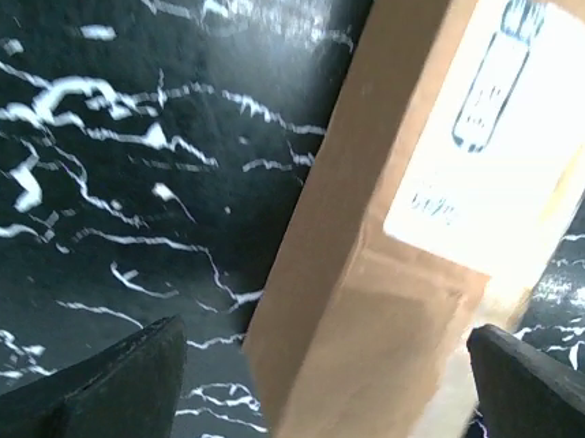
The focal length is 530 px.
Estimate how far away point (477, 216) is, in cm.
16.5
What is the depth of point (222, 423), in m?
0.251
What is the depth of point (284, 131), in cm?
21.4
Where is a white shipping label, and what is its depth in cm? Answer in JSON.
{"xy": [532, 73], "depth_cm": 15.4}
